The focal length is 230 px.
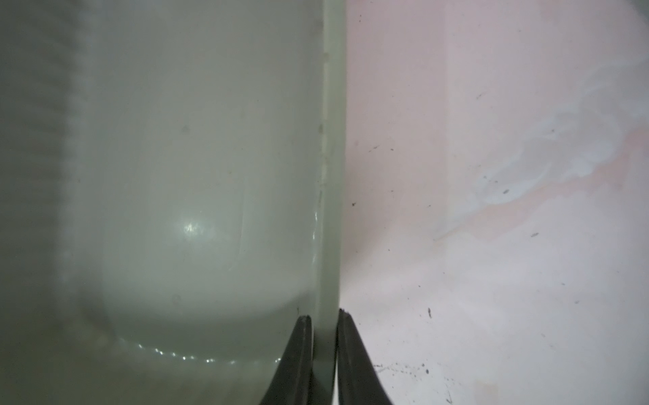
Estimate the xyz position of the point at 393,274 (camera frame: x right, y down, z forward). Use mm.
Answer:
(42, 41, 141)

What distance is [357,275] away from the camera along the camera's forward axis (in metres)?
0.145

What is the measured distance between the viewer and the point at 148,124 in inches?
5.44

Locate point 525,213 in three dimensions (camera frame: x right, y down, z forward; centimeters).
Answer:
(11.1, 0.5, 12.7)

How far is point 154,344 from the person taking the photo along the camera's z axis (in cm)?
14.8

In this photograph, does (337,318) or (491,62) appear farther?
(491,62)

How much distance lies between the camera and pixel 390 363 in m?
0.139

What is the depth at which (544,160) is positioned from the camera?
12.6 centimetres

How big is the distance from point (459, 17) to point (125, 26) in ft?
0.688

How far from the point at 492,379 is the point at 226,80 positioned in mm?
218

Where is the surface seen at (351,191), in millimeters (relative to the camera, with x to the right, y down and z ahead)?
(17, -7, 148)

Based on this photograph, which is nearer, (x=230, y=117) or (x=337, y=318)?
(x=337, y=318)

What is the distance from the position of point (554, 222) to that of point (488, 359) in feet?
0.258

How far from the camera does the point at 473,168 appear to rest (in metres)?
0.134

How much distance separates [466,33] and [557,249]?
126 millimetres

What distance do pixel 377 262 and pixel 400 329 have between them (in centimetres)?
3.9

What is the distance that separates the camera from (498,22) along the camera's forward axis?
134mm

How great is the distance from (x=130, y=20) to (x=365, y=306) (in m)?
0.224

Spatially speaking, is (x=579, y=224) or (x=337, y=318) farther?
(x=579, y=224)

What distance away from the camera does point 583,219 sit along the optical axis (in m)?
0.121

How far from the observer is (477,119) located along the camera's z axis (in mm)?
134
